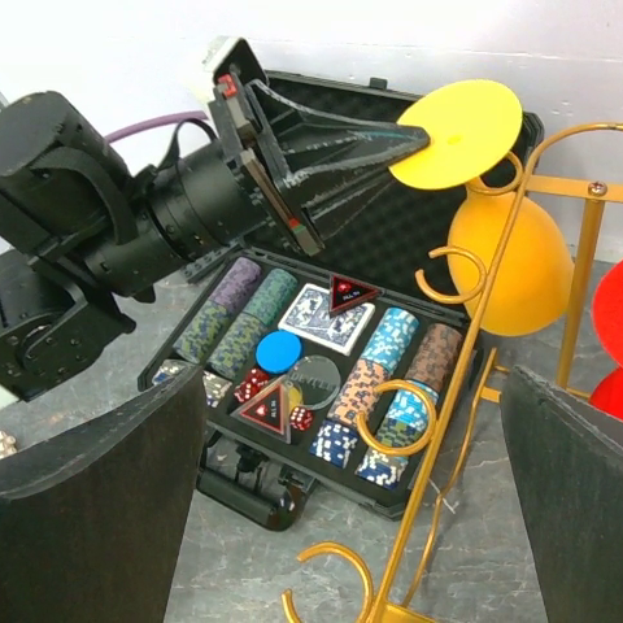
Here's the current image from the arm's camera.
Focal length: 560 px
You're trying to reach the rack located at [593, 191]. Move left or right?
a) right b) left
a
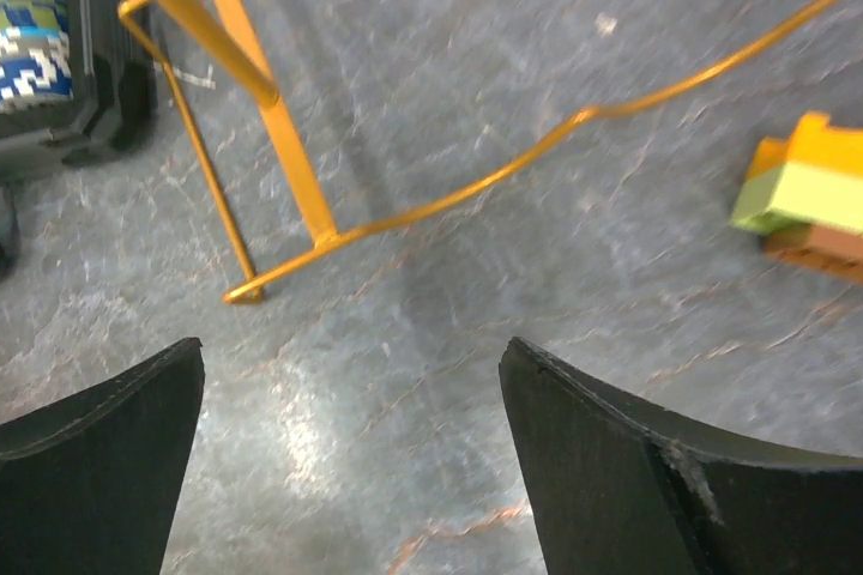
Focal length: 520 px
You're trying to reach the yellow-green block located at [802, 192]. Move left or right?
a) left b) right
b
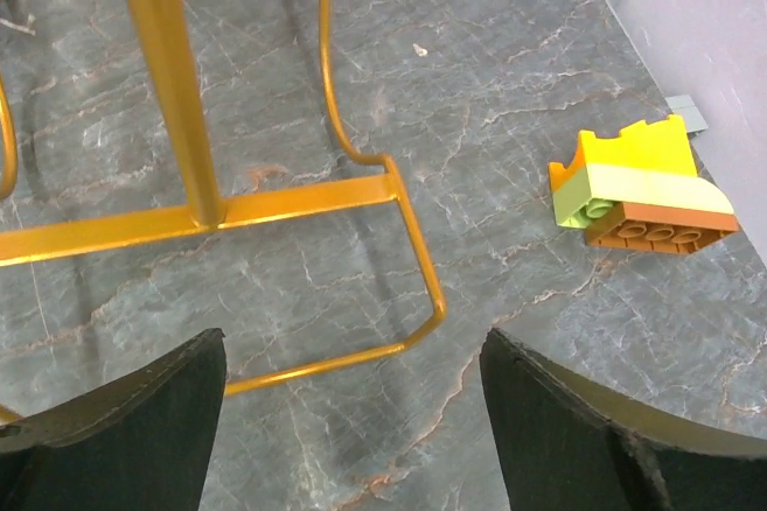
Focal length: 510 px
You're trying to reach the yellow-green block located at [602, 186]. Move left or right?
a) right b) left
a
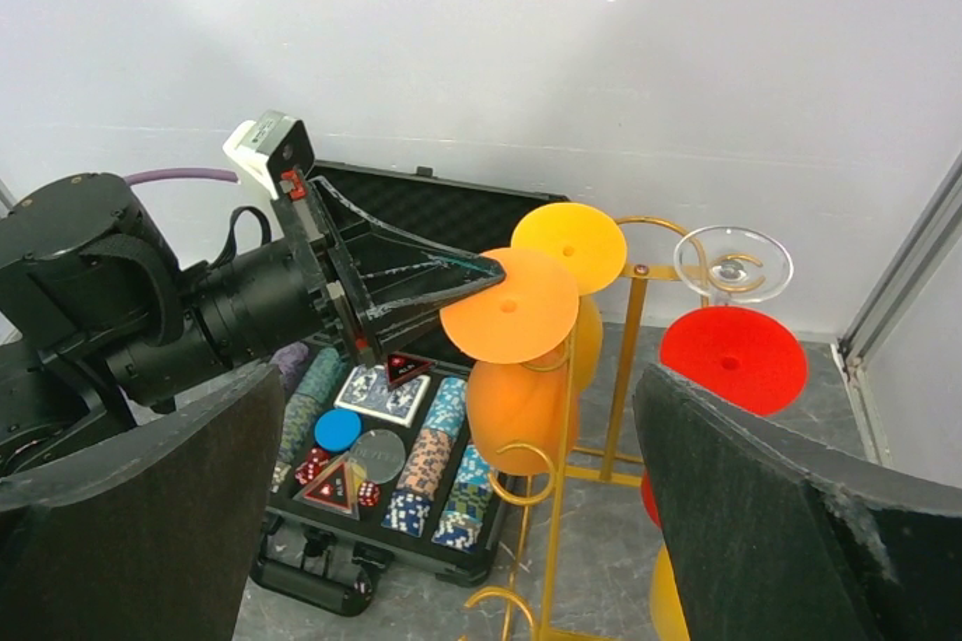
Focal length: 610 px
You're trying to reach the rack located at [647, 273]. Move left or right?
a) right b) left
a
